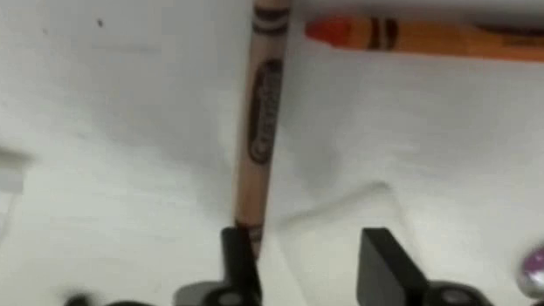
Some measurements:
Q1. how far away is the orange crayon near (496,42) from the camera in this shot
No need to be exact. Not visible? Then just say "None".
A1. 16 cm.

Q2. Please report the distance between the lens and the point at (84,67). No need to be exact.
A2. 15 cm.

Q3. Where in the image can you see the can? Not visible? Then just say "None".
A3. None

